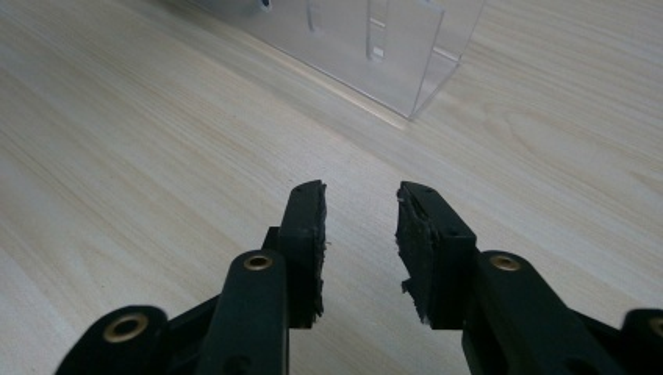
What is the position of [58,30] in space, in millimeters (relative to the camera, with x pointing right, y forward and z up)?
(-187, 232, 108)

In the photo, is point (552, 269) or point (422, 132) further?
point (422, 132)

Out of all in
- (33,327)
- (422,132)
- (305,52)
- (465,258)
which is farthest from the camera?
(305,52)

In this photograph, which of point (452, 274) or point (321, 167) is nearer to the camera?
point (452, 274)

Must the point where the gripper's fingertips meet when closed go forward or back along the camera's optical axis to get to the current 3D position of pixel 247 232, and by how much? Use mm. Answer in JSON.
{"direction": "forward", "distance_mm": 47}

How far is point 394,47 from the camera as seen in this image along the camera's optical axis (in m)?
0.167

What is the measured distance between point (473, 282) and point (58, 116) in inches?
9.10

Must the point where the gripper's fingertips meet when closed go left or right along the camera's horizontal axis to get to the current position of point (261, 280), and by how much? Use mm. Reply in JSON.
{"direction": "left", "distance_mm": 22}

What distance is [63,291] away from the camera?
14.5 cm

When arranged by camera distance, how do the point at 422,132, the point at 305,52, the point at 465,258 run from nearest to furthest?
the point at 465,258 < the point at 422,132 < the point at 305,52

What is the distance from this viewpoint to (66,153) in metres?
0.181

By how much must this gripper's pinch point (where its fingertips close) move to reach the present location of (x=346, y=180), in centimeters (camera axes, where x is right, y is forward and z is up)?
(-0.1, 6.2, 1.0)

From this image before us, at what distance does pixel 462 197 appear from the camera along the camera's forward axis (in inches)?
6.70

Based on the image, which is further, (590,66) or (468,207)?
(590,66)

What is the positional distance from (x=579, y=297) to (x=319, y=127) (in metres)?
0.147

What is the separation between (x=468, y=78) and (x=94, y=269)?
0.227 meters

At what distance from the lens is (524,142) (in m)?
0.188

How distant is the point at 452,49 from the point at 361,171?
0.356 ft

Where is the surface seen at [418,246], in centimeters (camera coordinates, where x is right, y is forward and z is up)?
(2.2, 8.5, -1.5)

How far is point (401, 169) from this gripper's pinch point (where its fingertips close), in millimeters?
73

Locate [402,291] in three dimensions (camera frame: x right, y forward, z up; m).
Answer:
(0.031, 0.146, -0.045)

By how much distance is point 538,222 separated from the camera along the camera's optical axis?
0.537ft

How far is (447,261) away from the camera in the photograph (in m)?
0.074

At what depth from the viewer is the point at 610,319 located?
14.2cm

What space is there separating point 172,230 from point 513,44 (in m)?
0.242

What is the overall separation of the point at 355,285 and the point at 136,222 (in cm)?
10.7

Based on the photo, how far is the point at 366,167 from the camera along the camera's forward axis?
0.585ft
